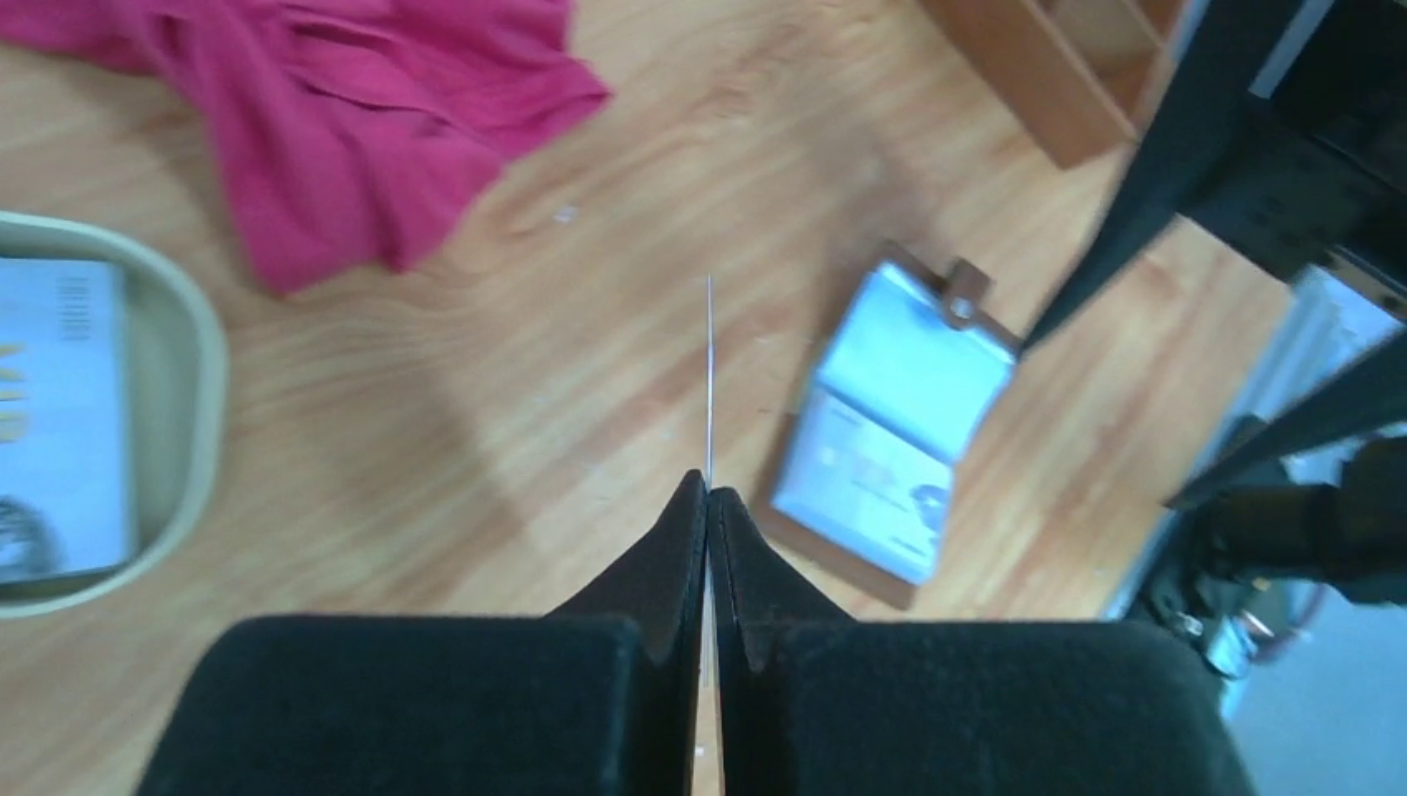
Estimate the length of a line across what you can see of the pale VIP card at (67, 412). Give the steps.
True size ≈ 8.5 cm
Opposite edges: (67, 262), (67, 574)
Apparent size = 574 − 262 = 312 px
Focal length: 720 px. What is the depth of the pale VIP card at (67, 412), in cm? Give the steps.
Distance = focal length × true size ÷ apparent size = 720 × 8.5 ÷ 312 = 19.6 cm
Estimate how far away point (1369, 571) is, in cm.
38.9
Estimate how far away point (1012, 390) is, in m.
0.418
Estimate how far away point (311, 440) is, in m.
0.245
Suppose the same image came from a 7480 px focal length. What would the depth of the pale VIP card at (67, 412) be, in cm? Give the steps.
Distance = focal length × true size ÷ apparent size = 7480 × 8.5 ÷ 312 = 203.8 cm
